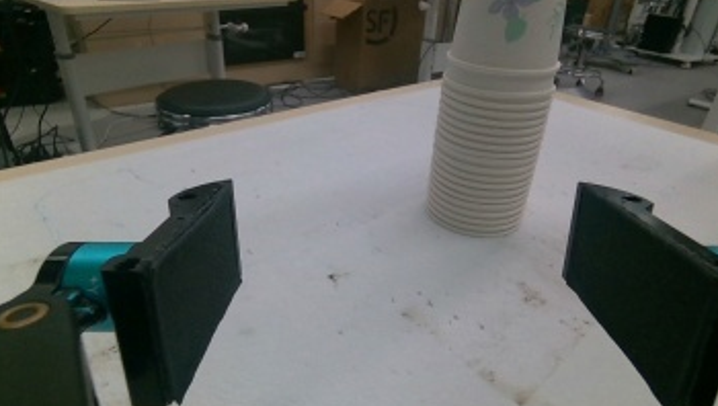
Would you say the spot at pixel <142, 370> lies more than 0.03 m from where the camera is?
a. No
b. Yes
b

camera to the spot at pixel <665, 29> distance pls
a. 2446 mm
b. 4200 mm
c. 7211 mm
b

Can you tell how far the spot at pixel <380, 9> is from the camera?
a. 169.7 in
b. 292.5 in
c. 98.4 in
c

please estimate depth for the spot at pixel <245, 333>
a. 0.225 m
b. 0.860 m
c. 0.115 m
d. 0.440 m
a

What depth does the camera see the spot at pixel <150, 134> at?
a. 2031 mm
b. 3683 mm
a

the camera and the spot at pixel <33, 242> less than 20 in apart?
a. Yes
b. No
a

